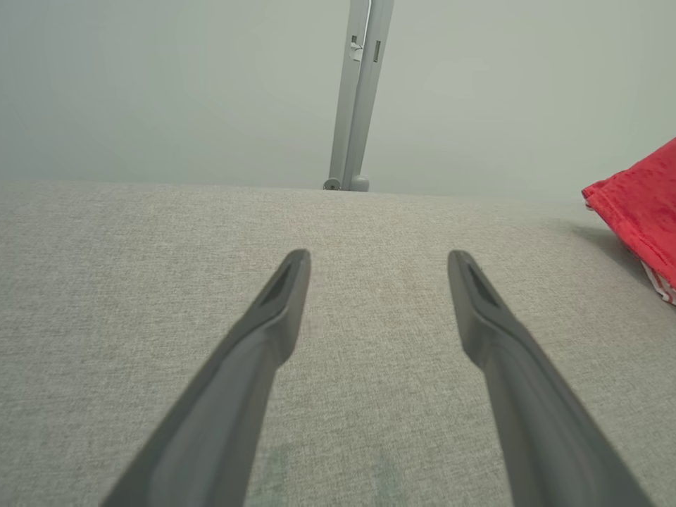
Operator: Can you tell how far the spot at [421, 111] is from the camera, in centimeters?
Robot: 68.4 cm
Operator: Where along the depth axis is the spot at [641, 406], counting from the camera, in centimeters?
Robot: 19.4 cm
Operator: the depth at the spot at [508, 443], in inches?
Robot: 2.5 in
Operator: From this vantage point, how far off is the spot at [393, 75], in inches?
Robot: 24.8 in
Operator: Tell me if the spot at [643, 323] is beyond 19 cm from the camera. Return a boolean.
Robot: true
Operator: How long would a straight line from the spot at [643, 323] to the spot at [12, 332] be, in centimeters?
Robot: 42.6 cm
